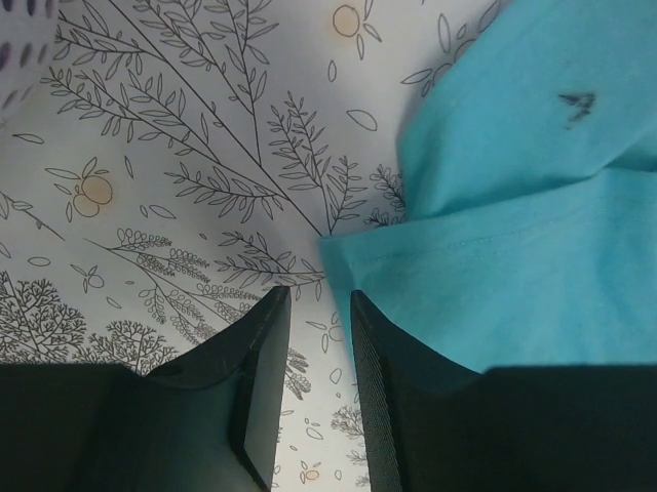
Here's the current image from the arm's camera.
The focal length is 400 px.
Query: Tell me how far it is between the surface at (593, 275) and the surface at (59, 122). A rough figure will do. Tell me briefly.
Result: It comes to 20 cm.
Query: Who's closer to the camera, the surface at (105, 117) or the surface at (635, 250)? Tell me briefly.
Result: I'd say the surface at (105, 117).
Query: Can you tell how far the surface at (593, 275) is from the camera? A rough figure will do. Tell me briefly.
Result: About 16 cm.
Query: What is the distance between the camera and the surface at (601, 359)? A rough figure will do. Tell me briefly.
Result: Maybe 18 cm.
